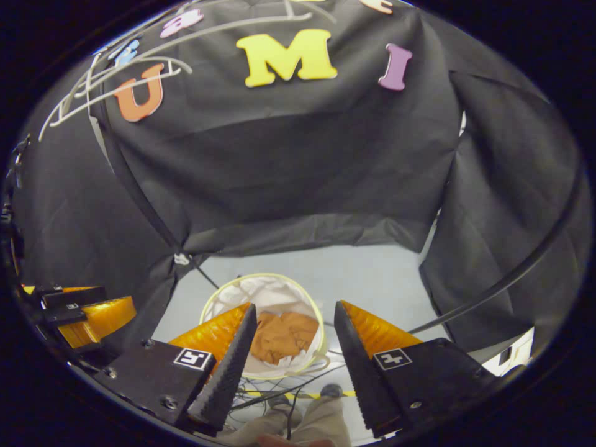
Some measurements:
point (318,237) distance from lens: 45 inches
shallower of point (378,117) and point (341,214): Point (378,117)
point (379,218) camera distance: 41 inches
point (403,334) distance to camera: 4 inches
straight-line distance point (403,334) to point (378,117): 32 inches
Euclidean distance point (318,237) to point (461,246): 31 inches
